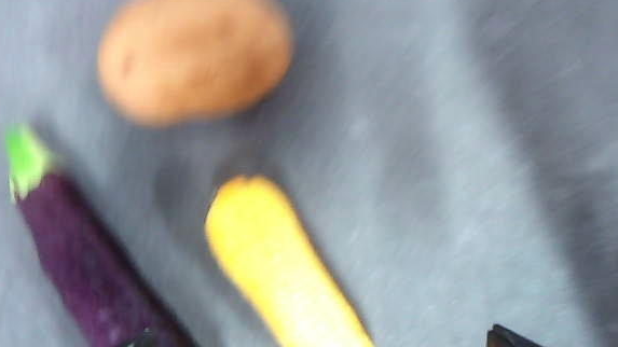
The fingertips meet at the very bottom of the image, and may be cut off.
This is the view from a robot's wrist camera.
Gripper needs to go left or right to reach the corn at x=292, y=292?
Confirmed: left.
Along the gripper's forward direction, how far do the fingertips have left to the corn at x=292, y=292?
9.6 centimeters.
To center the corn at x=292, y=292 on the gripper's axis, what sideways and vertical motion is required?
Go 1.5 centimeters to the left and 3.2 centimeters down.
